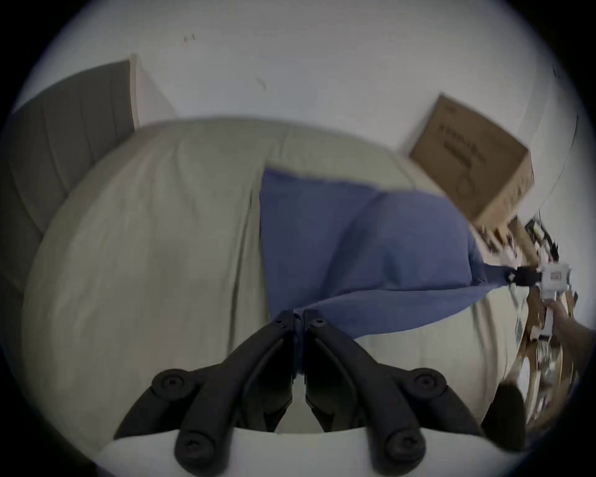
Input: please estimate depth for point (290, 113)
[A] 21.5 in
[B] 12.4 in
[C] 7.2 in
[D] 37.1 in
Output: A
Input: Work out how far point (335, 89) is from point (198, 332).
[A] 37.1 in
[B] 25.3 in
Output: A
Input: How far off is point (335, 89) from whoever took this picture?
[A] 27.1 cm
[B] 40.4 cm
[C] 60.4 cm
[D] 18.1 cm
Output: C
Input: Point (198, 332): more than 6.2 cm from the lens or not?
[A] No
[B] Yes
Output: B
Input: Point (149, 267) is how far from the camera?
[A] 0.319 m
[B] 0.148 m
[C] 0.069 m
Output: B
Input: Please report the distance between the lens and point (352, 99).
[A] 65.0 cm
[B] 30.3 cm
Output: A
